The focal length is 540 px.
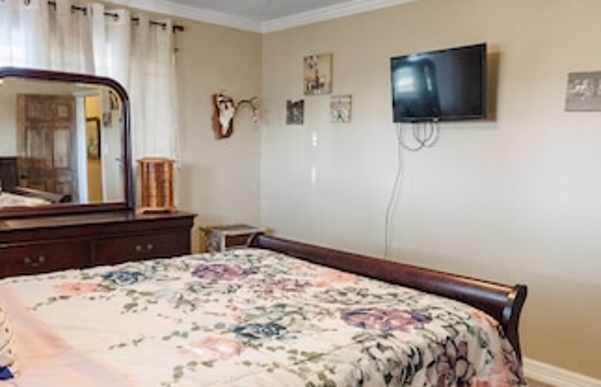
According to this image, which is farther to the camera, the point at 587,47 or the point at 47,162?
the point at 47,162

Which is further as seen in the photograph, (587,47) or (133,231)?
(133,231)

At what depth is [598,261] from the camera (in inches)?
110

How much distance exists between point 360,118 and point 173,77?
1360 millimetres

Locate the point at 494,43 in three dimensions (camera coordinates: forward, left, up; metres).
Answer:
(3.17, -1.11, 0.84)

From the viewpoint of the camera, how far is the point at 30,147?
338 centimetres

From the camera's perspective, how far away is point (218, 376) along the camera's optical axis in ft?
4.02

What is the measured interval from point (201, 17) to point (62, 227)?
1949mm

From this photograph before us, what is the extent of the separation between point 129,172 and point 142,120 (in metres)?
0.38

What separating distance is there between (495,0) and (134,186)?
2553 millimetres

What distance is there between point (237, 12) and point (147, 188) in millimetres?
1530

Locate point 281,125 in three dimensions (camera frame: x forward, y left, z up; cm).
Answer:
(447, 15, 54)

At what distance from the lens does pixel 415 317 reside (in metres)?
1.67

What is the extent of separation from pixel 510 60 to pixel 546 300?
1367mm

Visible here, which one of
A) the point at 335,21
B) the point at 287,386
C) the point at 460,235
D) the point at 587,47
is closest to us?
the point at 287,386

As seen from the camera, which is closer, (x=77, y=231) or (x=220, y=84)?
(x=77, y=231)

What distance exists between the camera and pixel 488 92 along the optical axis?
318 cm

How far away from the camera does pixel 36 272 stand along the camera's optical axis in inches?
118

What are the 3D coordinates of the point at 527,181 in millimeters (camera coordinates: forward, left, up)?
(3059, -1282, 60)

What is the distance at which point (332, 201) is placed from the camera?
4.10 meters

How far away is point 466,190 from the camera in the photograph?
332 cm

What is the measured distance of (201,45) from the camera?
4.21 m

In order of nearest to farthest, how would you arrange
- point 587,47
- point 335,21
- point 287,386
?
point 287,386 → point 587,47 → point 335,21
